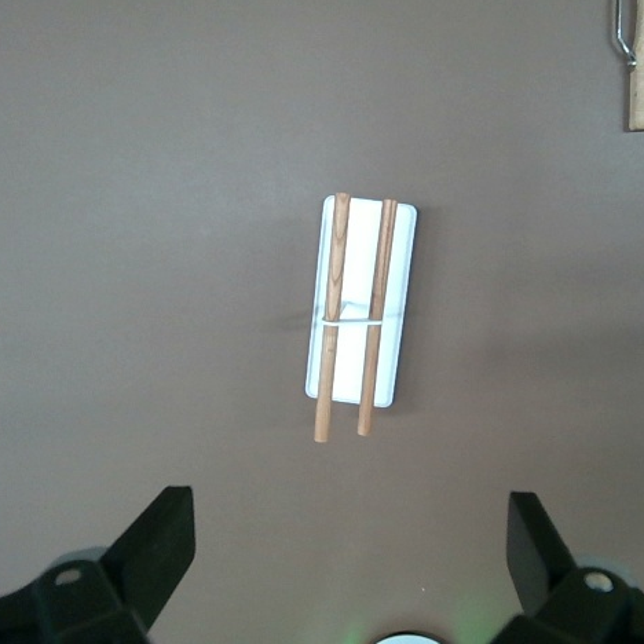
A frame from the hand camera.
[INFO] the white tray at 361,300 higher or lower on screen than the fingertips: higher
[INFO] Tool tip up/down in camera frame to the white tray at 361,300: up
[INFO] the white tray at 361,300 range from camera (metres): 0.567
